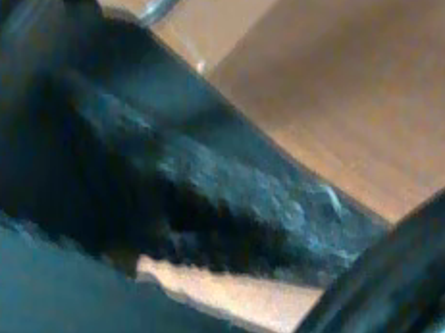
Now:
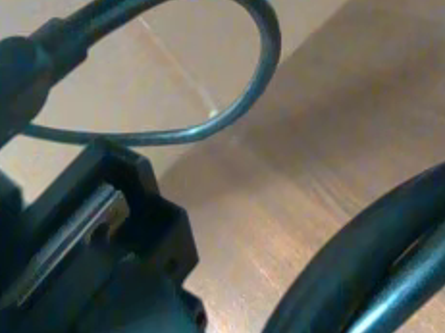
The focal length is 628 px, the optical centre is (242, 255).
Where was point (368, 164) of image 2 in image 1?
[358, 108]
